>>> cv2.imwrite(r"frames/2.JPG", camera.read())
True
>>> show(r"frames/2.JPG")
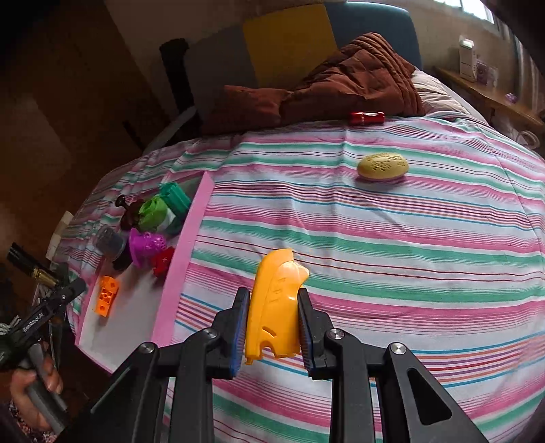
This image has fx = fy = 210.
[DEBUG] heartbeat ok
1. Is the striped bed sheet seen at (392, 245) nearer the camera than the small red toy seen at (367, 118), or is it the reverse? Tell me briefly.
Going with the striped bed sheet.
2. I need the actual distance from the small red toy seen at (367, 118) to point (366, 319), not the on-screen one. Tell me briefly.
33.3 centimetres
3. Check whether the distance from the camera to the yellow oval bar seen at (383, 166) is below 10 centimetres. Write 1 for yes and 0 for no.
0
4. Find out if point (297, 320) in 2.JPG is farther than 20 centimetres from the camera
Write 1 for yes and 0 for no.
0
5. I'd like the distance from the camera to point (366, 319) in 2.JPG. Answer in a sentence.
It's about 15.3 centimetres away.
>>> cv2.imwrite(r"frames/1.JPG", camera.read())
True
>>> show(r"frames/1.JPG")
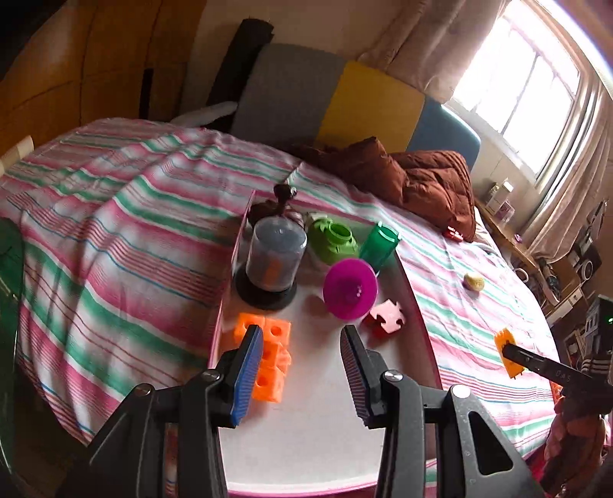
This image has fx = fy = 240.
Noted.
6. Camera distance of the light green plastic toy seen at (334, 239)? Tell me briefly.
Roughly 23.7 centimetres from the viewpoint.
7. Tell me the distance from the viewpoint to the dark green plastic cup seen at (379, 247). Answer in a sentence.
That's 25.1 centimetres.
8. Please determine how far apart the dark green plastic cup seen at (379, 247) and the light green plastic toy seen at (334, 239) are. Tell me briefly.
Around 5.5 centimetres, point to point.
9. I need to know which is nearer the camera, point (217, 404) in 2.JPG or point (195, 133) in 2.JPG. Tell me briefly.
Going with point (217, 404) in 2.JPG.
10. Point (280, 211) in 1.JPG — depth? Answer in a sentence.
I'd estimate 23.7 centimetres.
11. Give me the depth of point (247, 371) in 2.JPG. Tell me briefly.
14.8 centimetres from the camera.
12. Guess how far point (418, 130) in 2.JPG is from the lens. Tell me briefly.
Around 27.4 centimetres.
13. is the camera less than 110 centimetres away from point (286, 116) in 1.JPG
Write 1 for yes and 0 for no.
1
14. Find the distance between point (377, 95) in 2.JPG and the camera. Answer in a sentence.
Point (377, 95) in 2.JPG sits about 29.8 centimetres away.
